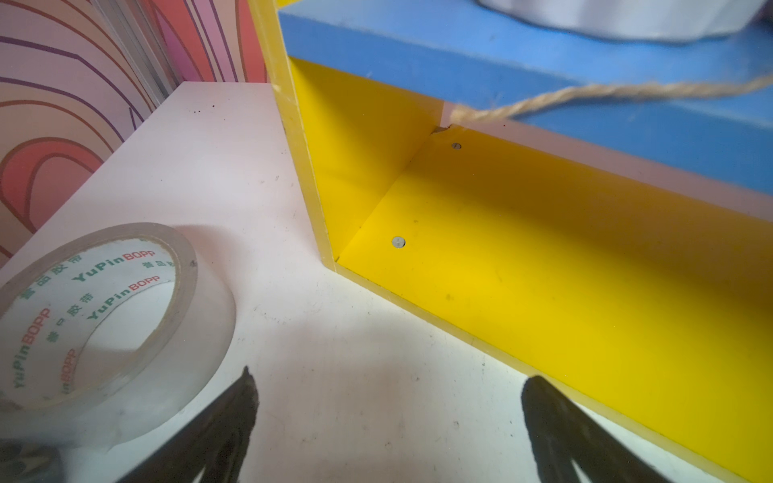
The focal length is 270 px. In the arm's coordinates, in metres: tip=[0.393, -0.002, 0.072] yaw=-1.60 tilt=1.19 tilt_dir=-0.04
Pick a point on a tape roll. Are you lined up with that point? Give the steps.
Tape roll: at (119, 312)
Going straight down, the gripper lands at: (383, 423)
Offset right in the image ≈ -0.170 m
Offset up in the image ≈ 0.055 m
Image right, in the arm's axes = (cos(yaw), sin(yaw)) = (cos(-1.60), sin(-1.60)) = (-0.029, -1.000)
Image up, in the arm's axes = (-sin(yaw), cos(yaw)) = (1.000, -0.029)
Move = offset right × image right + offset up × image up = -0.170 × (-0.029, -1.000) + 0.055 × (1.000, -0.029) = (0.060, 0.168) m
Goal = tip + move = (0.393, -0.002) + (0.060, 0.168) = (0.453, 0.166) m
Length of the move = √(0.060² + 0.168²) = 0.178 m
Lined up (within 0.02 m)? 0.178 ≥ 0.02, so no
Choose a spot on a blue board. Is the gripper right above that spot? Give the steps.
Blue board: at (452, 51)
Going straight down, the gripper lands at: (383, 423)
Offset right in the image ≈ 0.013 m
Offset up in the image ≈ 0.054 m
Image right, in the arm's axes = (cos(yaw), sin(yaw)) = (cos(-1.60), sin(-1.60)) = (-0.029, -1.000)
Image up, in the arm's axes = (-sin(yaw), cos(yaw)) = (1.000, -0.029)
Move = offset right × image right + offset up × image up = 0.013 × (-0.029, -1.000) + 0.054 × (1.000, -0.029) = (0.054, -0.015) m
Goal = tip + move = (0.393, -0.002) + (0.054, -0.015) = (0.447, -0.017) m
Length of the move = √(0.054² + (-0.015)²) = 0.056 m
Lined up (within 0.02 m)? 0.056 ≥ 0.02, so no
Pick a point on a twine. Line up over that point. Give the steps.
Twine: at (648, 91)
Going straight down, the gripper lands at: (383, 423)
Offset right in the image ≈ 0.052 m
Offset up in the image ≈ 0.035 m
Image right, in the arm's axes = (cos(yaw), sin(yaw)) = (cos(-1.60), sin(-1.60)) = (-0.029, -1.000)
Image up, in the arm's axes = (-sin(yaw), cos(yaw)) = (1.000, -0.029)
Move = offset right × image right + offset up × image up = 0.052 × (-0.029, -1.000) + 0.035 × (1.000, -0.029) = (0.033, -0.053) m
Goal = tip + move = (0.393, -0.002) + (0.033, -0.053) = (0.426, -0.055) m
Length of the move = √(0.033² + (-0.053)²) = 0.062 m
Lined up to begin with (within 0.02 m)? 0.062 ≥ 0.02, so no
